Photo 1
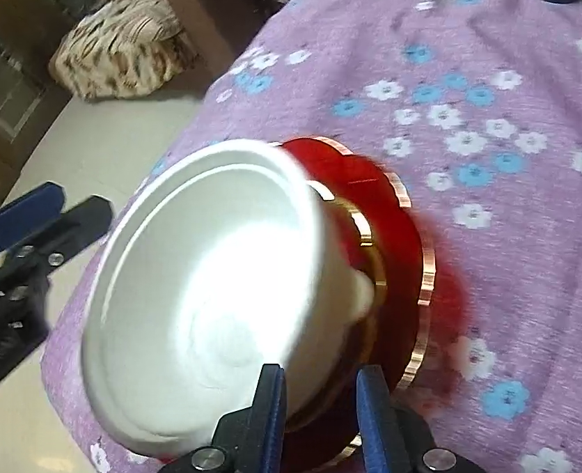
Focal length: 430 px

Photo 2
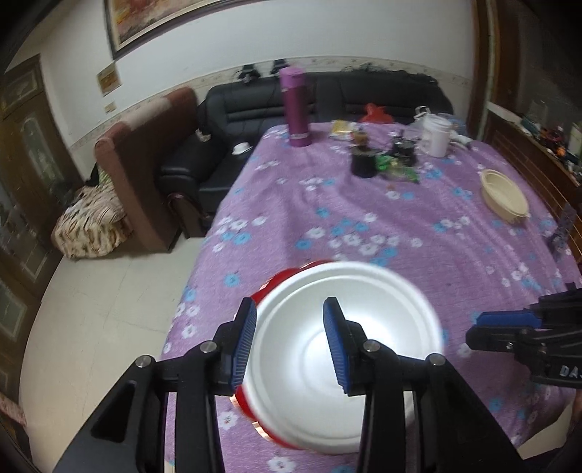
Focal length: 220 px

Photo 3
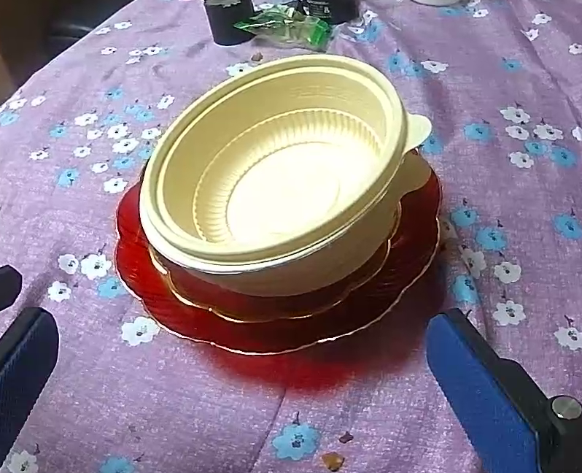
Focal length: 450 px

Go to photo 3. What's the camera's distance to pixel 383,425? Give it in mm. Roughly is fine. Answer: It's roughly 225 millimetres from the lens.
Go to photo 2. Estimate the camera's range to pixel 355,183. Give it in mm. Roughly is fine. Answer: It's about 438 millimetres away.
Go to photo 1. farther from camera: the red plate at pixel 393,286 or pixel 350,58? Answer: Pixel 350,58 is deeper.
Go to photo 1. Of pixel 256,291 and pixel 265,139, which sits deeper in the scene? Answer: Pixel 265,139 is further away.
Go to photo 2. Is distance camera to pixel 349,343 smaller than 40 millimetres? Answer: no
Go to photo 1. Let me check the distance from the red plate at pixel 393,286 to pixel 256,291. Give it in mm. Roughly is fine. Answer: My estimate is 68 millimetres.
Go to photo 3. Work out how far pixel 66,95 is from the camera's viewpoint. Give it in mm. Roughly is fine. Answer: Estimated at 478 millimetres.
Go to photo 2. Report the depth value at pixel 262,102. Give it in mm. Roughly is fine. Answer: Somewhere near 1302 millimetres.
